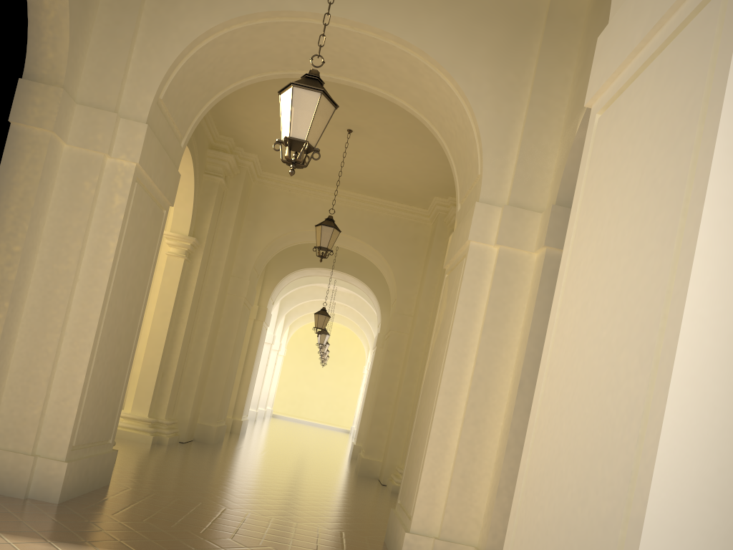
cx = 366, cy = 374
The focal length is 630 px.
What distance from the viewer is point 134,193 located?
6662 millimetres

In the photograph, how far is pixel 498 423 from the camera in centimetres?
655

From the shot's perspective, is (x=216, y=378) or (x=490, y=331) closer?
(x=490, y=331)

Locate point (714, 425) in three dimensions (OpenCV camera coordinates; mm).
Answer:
(1188, 173, 2139)

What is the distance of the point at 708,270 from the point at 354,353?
131 ft

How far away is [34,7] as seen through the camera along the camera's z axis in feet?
19.5

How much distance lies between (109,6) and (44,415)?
427cm

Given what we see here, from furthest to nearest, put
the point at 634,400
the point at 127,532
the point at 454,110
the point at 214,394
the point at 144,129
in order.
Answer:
1. the point at 214,394
2. the point at 454,110
3. the point at 144,129
4. the point at 127,532
5. the point at 634,400

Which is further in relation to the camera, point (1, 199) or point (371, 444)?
point (371, 444)

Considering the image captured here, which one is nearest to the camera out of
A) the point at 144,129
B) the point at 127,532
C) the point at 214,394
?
the point at 127,532

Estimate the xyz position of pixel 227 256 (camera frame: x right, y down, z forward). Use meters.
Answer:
(-3.13, -2.67, 14.16)

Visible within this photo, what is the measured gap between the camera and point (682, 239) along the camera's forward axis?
2316 millimetres

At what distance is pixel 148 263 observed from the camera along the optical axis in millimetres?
7589

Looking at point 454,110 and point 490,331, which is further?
point 454,110

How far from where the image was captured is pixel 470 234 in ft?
21.9

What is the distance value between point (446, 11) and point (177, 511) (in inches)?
247

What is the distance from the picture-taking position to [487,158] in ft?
22.2

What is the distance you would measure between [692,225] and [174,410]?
41.5 feet

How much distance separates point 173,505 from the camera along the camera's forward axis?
738 cm

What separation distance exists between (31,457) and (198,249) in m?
7.83

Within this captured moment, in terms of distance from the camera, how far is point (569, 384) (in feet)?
9.97

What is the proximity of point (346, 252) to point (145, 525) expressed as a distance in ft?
48.0

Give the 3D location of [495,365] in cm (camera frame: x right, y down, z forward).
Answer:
(135, -10, 657)
